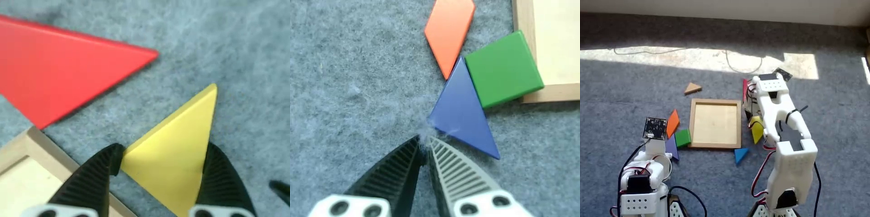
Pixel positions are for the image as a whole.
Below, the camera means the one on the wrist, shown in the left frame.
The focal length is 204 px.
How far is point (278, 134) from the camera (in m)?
0.11
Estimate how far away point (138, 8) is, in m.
0.08
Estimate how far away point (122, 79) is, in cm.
8.8
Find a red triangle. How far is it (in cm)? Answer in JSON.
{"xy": [59, 83], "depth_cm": 8.7}
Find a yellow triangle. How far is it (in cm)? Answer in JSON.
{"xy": [174, 144], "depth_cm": 10.2}
